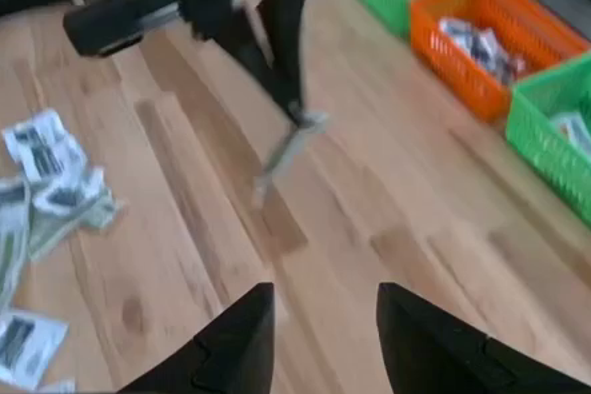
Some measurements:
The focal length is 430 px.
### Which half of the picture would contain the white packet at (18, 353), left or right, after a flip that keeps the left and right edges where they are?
Left.

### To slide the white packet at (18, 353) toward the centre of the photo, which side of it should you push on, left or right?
Left.

